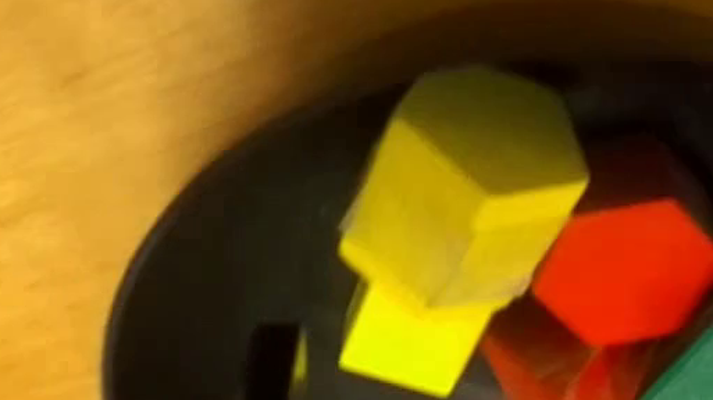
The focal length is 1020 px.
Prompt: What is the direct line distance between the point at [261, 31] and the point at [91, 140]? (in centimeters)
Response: Just about 5.0 centimeters.

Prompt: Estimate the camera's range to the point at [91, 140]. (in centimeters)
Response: Around 23.7 centimeters.

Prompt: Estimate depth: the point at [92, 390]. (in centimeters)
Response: It's about 28.4 centimeters away.

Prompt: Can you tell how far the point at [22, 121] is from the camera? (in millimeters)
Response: Roughly 236 millimeters from the viewpoint.

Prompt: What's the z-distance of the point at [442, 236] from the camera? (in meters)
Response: Depth: 0.192 meters.

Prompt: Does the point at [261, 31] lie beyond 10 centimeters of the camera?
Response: yes

